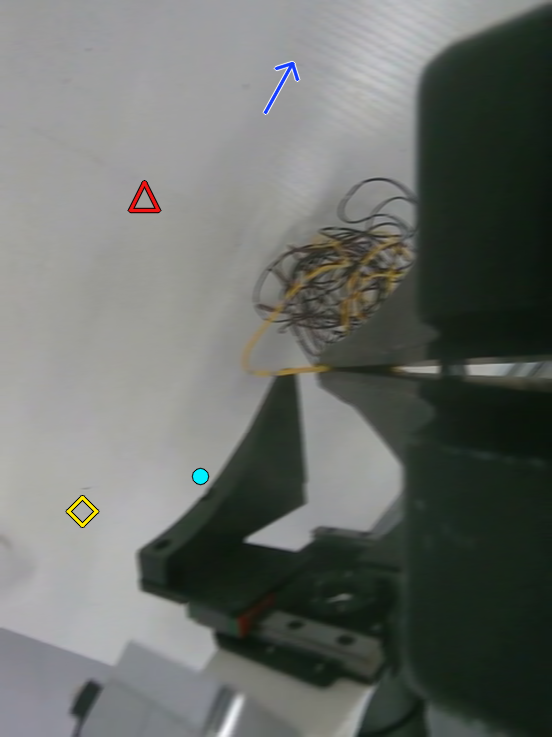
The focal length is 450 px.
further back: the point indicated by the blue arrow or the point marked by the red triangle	the point marked by the red triangle
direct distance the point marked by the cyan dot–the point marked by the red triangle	0.251 metres
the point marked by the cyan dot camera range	0.426 metres
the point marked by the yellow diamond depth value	0.464 metres
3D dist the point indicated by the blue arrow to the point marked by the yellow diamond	0.442 metres
